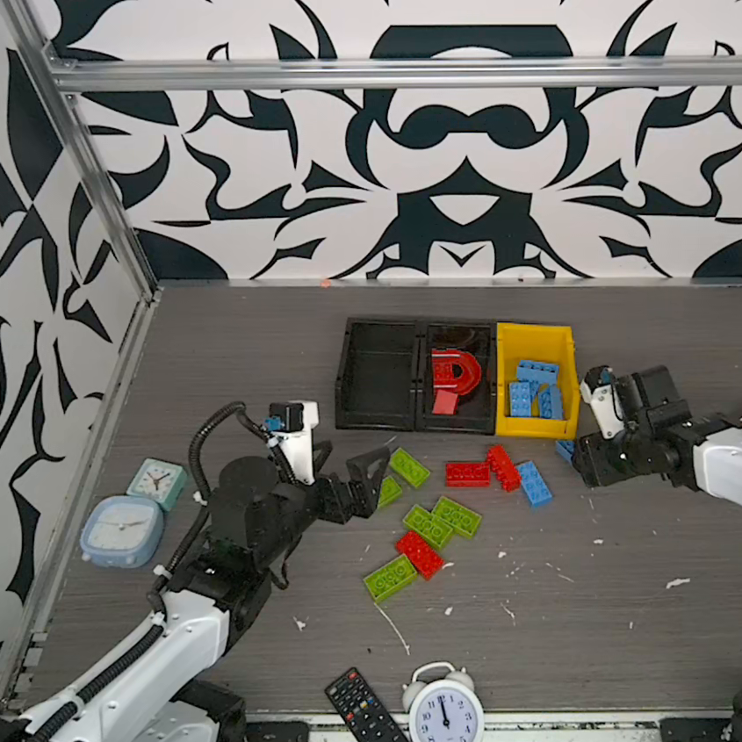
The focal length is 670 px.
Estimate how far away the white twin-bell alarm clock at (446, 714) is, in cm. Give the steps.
Endpoints: (408, 723), (483, 704)
Physical size ≈ 8.8 cm
Size in pixels = sqrt((483 - 408)^2 + (723 - 704)^2) = 77 px
Distance from the camera = focal length * physical size / size in pixels = 670 * 8.8 / 77 = 76.6 cm
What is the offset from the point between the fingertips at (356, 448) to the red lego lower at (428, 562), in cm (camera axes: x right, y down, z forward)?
8.9, 16.0, 5.5
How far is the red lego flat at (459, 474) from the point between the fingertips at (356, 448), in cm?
20.7
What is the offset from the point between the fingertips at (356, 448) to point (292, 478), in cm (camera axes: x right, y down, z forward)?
-6.2, 2.1, -8.7
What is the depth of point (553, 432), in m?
1.008
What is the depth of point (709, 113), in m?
1.031
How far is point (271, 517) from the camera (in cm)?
66.0
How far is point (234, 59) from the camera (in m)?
0.962
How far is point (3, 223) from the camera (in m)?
0.878
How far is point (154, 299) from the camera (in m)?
1.251
